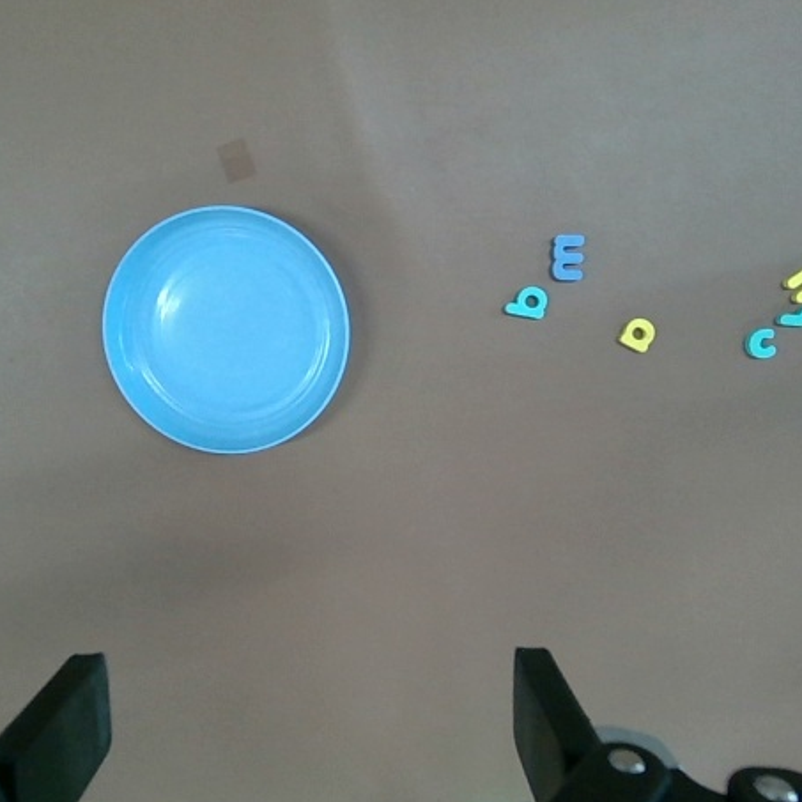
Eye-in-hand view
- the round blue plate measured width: 7.7in
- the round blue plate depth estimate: 22.3in
